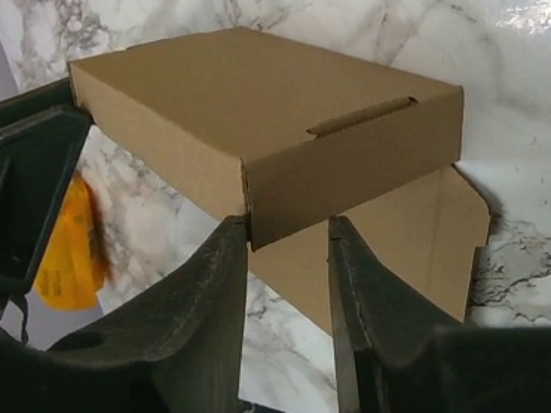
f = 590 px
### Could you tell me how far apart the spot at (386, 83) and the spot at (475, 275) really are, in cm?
My estimate is 7.5 centimetres.

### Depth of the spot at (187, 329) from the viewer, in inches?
Looks like 3.3 inches.

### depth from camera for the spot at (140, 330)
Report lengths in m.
The camera is 0.082 metres from the spot at (140, 330).

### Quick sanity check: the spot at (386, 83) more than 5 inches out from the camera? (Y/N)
Y

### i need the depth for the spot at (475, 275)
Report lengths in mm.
The camera is 202 millimetres from the spot at (475, 275).

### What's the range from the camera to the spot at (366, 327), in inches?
Depth: 3.2 inches.

